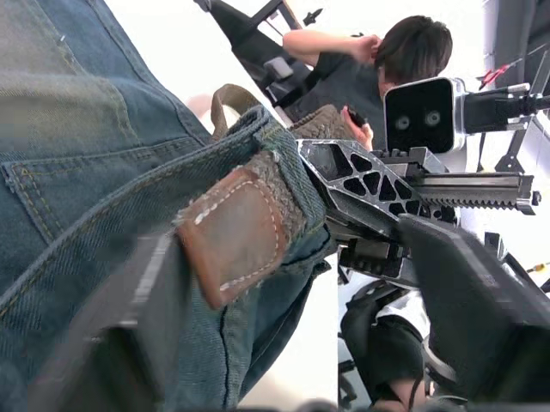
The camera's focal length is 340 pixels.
Estimate the distance from the camera to point 60,275. Give it in cm. -> 12.5 cm
Please report the distance between the lens and point 345,196. Give it in cm. -> 11.6 cm
From the camera, how far is point 45,258? Give it in cm. -> 12.2 cm
Could you figure out which of point 235,138 and point 223,356 is farther away? -> point 223,356
